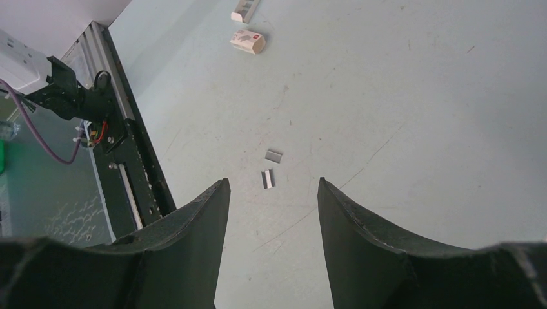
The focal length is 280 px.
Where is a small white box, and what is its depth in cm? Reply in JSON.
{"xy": [248, 40], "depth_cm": 44.6}
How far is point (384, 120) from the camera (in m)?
0.346
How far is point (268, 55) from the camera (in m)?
0.450
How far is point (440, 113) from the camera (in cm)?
31.9
